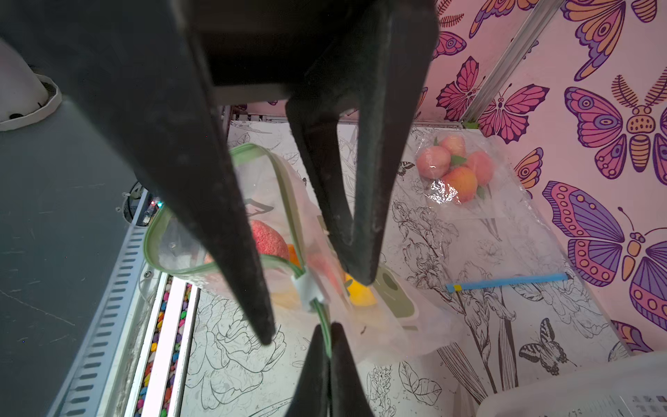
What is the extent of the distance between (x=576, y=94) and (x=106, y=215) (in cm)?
94.4

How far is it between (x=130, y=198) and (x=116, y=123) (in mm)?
515

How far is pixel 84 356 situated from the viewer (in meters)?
0.306

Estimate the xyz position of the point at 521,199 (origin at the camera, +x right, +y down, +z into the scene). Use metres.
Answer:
(0.465, -0.011, 0.561)

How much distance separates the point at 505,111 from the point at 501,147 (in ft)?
0.304

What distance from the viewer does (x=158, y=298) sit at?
0.353m

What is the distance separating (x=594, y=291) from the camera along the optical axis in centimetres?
47.1

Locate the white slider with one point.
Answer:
[309, 286]

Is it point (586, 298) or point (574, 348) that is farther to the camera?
point (586, 298)

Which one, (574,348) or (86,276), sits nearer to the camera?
(86,276)

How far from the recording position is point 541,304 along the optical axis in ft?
1.400

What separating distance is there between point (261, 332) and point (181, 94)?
6.4 centimetres

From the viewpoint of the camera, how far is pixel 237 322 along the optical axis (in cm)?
34.9

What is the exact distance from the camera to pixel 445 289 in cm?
41.8

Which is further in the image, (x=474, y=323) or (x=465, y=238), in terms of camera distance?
(x=465, y=238)

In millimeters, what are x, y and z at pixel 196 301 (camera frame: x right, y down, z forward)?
(-200, 137, 358)

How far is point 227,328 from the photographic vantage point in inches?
13.54

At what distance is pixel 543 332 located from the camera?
15.77 inches

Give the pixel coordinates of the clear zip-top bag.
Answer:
(266, 174)
